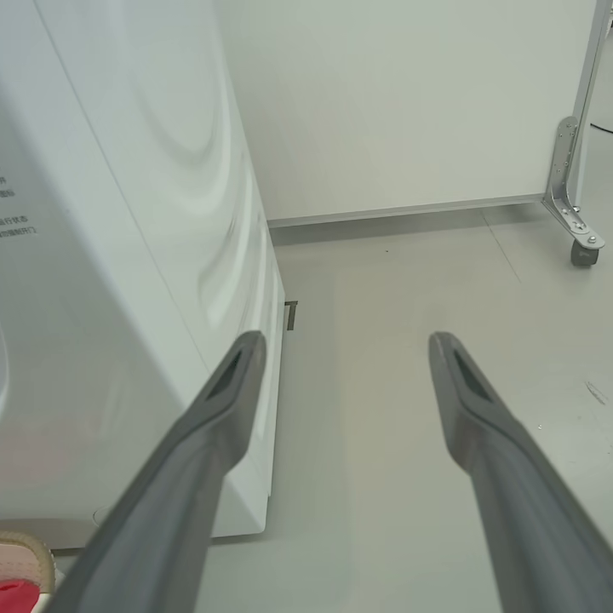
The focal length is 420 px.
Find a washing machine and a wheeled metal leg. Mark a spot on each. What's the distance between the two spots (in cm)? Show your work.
Washing machine: pixel (33, 248), depth ≈ 19.6 cm
Wheeled metal leg: pixel (589, 241), depth ≈ 73.3 cm
Gap across the image ≈ 60.3 cm
Depth gap = 73.3 − 19.6 = 53.7 cm
Straight-line distance = √(gap across the image² + depth gap²) = √(60.3² + 53.7²) = 80.7 cm
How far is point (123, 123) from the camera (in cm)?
23.7
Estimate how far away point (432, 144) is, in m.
0.775
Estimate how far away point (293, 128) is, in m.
0.746
